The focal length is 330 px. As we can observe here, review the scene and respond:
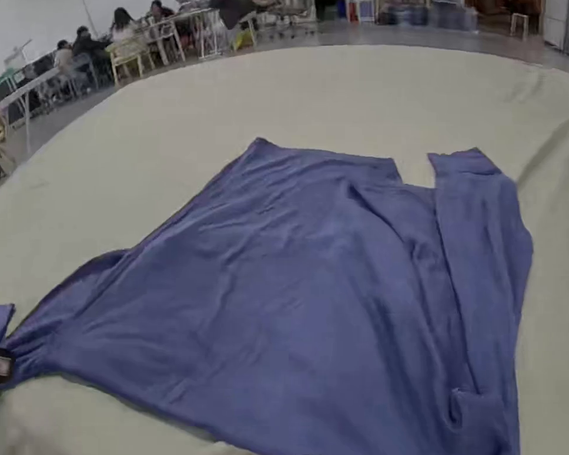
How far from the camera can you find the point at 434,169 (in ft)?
1.36

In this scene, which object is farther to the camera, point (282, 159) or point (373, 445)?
point (282, 159)

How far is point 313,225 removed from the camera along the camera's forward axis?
0.36 meters

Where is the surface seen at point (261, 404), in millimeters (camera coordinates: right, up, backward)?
(-19, -127, -218)

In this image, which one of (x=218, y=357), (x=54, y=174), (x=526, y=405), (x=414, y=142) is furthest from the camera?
(x=54, y=174)

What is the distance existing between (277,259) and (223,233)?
0.275 feet

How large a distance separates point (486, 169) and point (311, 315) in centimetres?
32.0

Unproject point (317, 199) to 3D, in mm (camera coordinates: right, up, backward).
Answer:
(39, 33, -396)

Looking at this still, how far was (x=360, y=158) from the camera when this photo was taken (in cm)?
45.6

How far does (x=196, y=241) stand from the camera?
38.1 cm

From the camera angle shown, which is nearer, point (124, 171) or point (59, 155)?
point (124, 171)

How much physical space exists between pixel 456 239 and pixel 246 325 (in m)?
0.22

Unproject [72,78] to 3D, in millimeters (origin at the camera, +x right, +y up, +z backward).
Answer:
(-3878, 3010, -5204)

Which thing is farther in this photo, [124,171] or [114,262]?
[124,171]

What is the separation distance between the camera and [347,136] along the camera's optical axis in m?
0.52

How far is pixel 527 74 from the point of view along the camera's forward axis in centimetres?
80.3

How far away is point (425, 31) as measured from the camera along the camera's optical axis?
4625 mm

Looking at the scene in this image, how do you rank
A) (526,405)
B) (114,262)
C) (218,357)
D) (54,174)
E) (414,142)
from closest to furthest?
(526,405) → (218,357) → (114,262) → (414,142) → (54,174)

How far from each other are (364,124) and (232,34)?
4.76m

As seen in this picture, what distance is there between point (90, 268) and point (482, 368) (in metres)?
0.44

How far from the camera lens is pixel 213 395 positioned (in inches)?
9.07

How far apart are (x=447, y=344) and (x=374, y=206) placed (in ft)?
0.60

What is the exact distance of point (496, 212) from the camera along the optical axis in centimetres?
32.5
